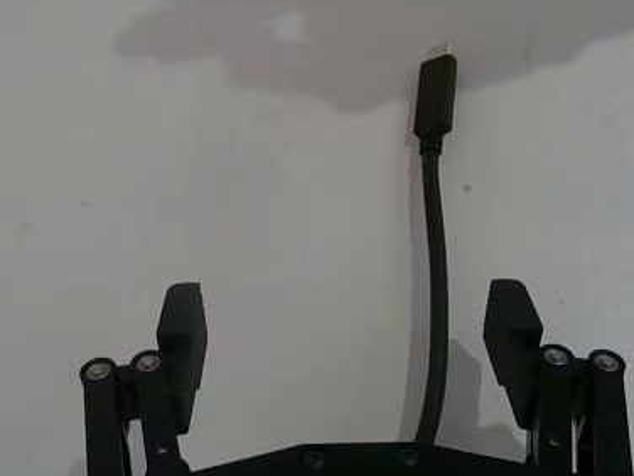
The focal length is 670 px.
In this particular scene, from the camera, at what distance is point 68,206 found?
0.799ft

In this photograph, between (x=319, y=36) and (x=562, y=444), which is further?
(x=319, y=36)

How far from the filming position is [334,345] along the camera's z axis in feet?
0.68

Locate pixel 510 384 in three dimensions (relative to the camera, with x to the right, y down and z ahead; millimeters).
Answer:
(45, 34, 155)

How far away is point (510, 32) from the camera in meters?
0.24

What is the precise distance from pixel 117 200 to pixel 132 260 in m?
0.03

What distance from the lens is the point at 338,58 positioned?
9.71 inches

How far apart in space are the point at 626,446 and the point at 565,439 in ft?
0.04

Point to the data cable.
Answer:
(434,257)

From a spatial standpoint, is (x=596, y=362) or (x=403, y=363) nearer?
(x=596, y=362)

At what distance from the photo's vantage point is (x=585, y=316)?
0.642ft

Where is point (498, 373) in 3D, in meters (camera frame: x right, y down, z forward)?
(0.044, 0.033, 0.161)

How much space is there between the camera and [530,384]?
14.9 cm

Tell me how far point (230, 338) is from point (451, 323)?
0.229ft

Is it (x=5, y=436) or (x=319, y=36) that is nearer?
(x=5, y=436)

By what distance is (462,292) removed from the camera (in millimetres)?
205

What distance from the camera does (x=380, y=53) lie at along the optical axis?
244mm

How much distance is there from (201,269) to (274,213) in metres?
0.03
